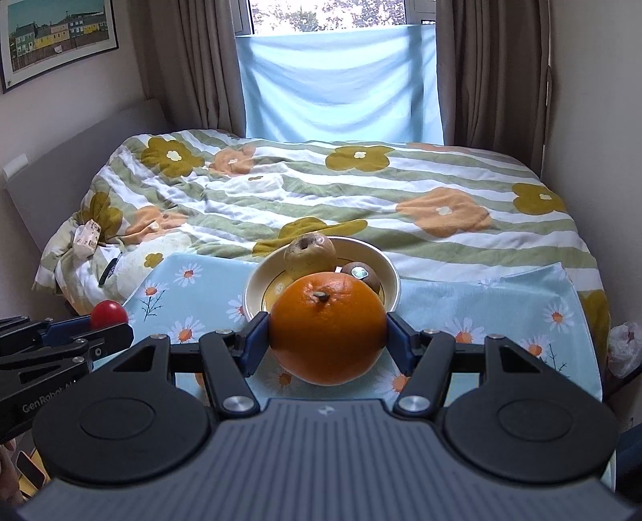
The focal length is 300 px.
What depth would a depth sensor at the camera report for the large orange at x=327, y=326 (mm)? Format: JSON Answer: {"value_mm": 114}
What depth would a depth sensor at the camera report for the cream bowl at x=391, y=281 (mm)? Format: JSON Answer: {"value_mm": 377}
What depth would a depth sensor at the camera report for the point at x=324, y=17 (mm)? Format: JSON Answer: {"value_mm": 1258}
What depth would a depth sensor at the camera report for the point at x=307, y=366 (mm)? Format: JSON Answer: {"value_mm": 116}
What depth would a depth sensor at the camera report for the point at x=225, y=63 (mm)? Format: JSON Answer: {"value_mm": 1374}
